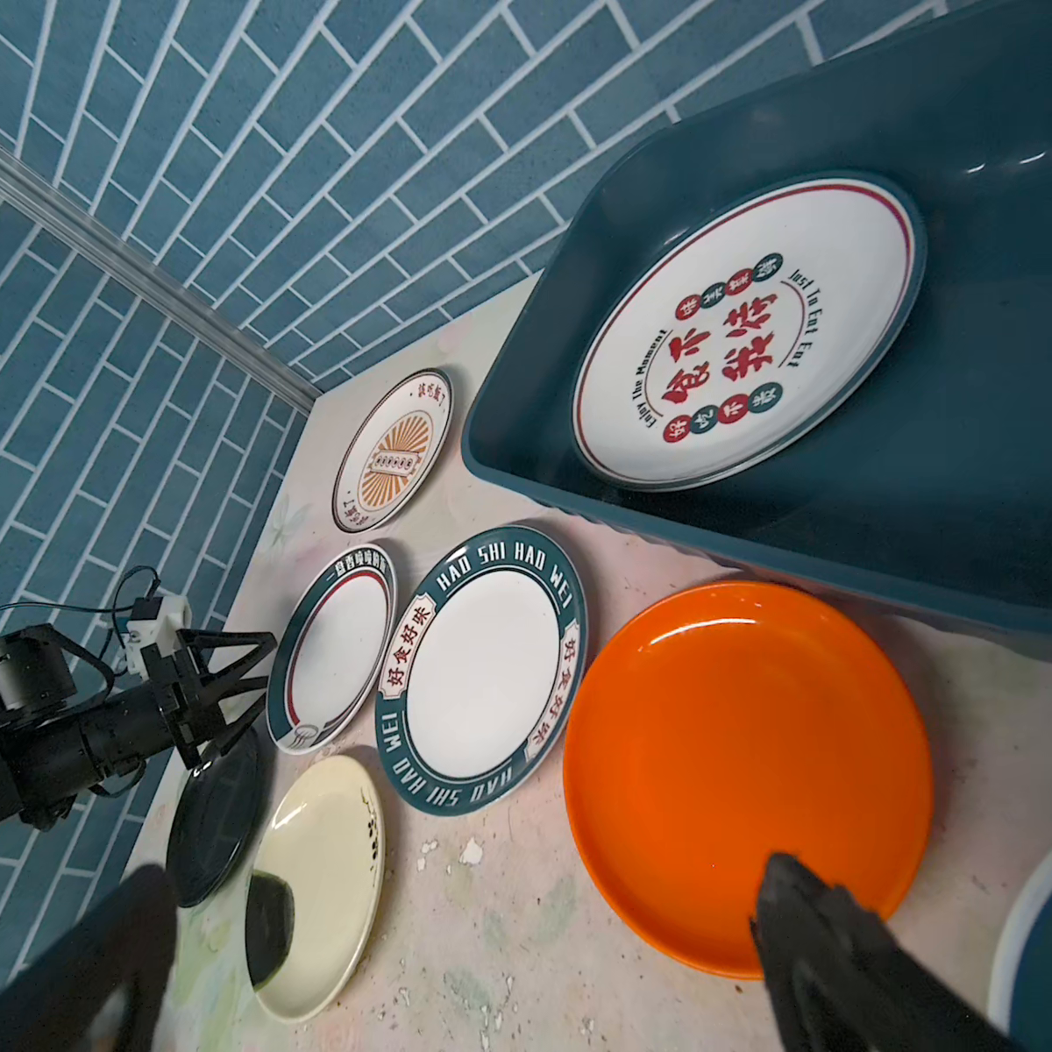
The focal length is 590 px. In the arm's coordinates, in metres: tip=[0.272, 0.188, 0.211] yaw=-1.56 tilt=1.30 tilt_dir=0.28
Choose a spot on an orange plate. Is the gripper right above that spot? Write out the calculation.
Orange plate: pixel (748, 732)
Where the gripper would land: (854, 996)
Error right in the image ≈ -0.003 m
Error up in the image ≈ 0.090 m
Image right, in the arm's axes = (cos(yaw), sin(yaw)) = (cos(-1.56), sin(-1.56)) = (0.011, -1.000)
Image up, in the arm's axes = (-sin(yaw), cos(yaw)) = (1.000, 0.011)
Move = error right × image right + error up × image up = -0.003 × (0.011, -1.000) + 0.090 × (1.000, 0.011) = (0.090, 0.004) m
Target = tip + move = (0.272, 0.188) + (0.090, 0.004) = (0.362, 0.192) m
Distance to move = √(0.090² + 0.004²) = 0.090 m
Lined up (within 0.02 m)? 0.090 ≥ 0.02, so no
